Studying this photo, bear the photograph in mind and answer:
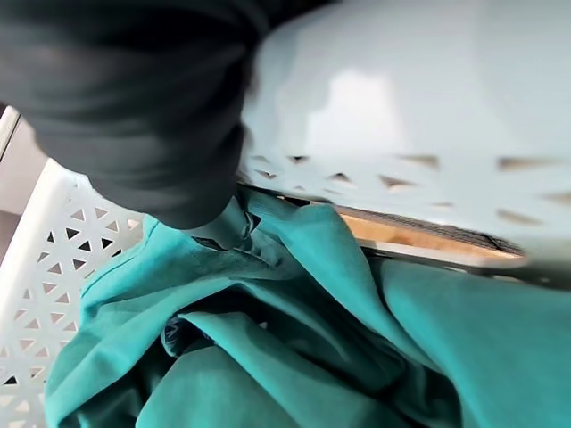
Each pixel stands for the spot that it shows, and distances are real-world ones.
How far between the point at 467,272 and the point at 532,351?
0.075 ft

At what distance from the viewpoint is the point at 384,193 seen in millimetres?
73

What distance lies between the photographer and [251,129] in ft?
0.246

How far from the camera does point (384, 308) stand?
0.273ft

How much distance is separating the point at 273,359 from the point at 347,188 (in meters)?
0.059

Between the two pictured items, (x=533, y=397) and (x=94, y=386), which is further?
(x=94, y=386)

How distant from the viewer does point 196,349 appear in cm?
10.4

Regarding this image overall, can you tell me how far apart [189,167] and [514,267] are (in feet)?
0.299

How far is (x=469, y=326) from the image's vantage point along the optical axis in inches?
2.76

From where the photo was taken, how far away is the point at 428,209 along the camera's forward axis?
71mm

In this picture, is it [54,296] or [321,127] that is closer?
[321,127]

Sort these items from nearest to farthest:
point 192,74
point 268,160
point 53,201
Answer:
point 192,74, point 268,160, point 53,201

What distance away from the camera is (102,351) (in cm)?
10.4

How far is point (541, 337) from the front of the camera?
0.204 feet

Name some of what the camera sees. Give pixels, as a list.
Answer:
- teal cloth [267, 356]

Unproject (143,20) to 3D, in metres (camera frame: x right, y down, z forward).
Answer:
(-0.021, -0.033, 0.046)

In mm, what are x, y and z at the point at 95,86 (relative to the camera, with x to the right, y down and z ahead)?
(-30, -24, 48)
